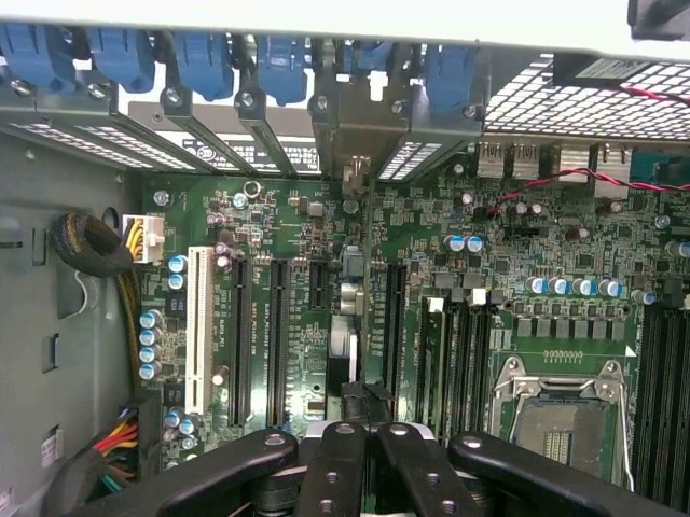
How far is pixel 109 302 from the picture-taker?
0.21 meters

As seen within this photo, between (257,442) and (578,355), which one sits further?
(578,355)

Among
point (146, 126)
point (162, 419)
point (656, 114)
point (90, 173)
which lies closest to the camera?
point (146, 126)

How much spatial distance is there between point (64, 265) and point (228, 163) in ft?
0.27

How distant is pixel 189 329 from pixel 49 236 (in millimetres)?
77

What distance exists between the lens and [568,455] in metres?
0.23

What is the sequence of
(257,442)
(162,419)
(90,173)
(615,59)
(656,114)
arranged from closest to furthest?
(615,59), (257,442), (656,114), (90,173), (162,419)

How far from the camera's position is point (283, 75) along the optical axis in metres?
0.11

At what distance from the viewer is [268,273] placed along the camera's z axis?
22.7 centimetres

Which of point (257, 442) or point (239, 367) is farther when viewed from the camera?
point (239, 367)

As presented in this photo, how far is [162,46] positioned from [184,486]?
0.346ft

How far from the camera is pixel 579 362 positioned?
23.3cm

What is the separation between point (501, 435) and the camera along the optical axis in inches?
9.16

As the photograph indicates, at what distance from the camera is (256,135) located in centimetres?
13.5

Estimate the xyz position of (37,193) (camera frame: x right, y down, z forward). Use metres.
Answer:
(-0.114, -0.026, 0.156)

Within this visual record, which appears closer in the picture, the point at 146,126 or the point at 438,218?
the point at 146,126

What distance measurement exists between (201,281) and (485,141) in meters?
0.16

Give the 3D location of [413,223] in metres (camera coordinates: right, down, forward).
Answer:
(0.037, -0.021, 0.228)

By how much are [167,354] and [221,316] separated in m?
0.04

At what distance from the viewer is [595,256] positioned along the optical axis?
231mm

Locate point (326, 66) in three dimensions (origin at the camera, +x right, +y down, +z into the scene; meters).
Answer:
(-0.005, -0.053, 0.114)

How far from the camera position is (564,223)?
228 mm

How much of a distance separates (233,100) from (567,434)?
240 millimetres
